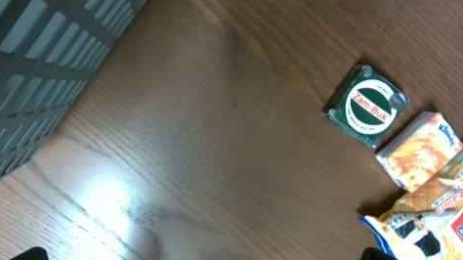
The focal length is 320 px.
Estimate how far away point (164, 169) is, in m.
0.351
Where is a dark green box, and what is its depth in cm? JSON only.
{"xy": [365, 106], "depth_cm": 32.7}
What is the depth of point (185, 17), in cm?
32.9
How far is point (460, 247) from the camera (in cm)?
32.4
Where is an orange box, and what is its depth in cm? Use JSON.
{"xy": [418, 150], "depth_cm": 33.0}
